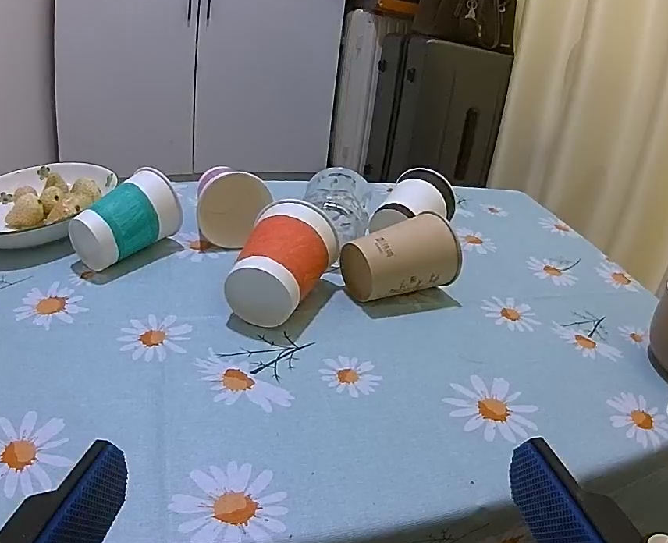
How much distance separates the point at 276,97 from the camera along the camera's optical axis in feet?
5.425

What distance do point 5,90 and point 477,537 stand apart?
4.681ft

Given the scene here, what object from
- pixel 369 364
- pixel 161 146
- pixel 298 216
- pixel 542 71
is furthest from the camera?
pixel 161 146

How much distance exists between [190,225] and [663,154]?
3.383ft

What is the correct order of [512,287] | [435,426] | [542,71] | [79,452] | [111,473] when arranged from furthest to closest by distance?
[542,71] → [512,287] → [435,426] → [79,452] → [111,473]

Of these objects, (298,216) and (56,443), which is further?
(298,216)

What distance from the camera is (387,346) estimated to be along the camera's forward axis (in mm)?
363

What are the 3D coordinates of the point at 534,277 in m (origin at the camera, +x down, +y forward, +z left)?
(0.004, 0.495, -0.219)

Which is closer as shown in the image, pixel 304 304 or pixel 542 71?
pixel 304 304

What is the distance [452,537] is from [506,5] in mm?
1452

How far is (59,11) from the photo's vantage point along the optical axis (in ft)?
4.139

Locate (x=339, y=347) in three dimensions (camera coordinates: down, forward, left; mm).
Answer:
(56, 354, -4)

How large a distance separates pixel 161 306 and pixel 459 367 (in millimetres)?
238

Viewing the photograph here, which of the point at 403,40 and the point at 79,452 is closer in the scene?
the point at 79,452

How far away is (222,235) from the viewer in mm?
459

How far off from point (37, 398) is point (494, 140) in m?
1.386

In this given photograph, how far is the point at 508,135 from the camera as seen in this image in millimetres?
1333

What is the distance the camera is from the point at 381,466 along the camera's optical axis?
26.1 centimetres

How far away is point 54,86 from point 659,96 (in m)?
1.866

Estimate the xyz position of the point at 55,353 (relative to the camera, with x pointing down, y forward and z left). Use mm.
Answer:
(56, 304, 201)

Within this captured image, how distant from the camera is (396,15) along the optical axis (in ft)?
4.510

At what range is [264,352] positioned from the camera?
0.338 meters

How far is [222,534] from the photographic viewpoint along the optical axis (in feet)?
0.682
